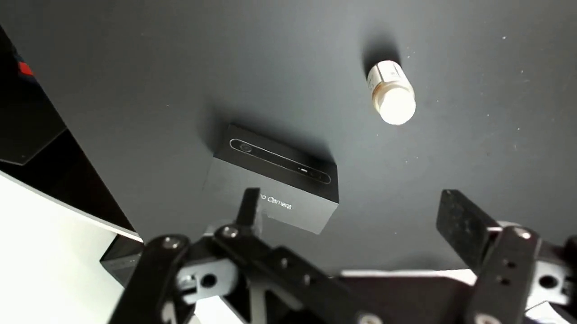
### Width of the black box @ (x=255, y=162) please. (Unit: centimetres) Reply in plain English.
Width-wise, the black box @ (x=255, y=162) comes in at 12.1 cm.

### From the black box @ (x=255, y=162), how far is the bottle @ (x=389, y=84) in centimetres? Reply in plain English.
The black box @ (x=255, y=162) and the bottle @ (x=389, y=84) are 22.1 cm apart.

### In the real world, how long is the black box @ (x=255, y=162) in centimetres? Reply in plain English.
Lengthwise, the black box @ (x=255, y=162) comes in at around 19.6 cm.

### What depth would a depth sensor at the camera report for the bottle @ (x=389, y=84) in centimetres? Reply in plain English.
From the lens, the bottle @ (x=389, y=84) is about 40.6 cm away.

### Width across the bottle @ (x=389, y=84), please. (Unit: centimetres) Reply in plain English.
The bottle @ (x=389, y=84) measures 5.0 cm across.

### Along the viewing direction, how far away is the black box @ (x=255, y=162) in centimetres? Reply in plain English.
The camera depth at the black box @ (x=255, y=162) is 50.1 cm.

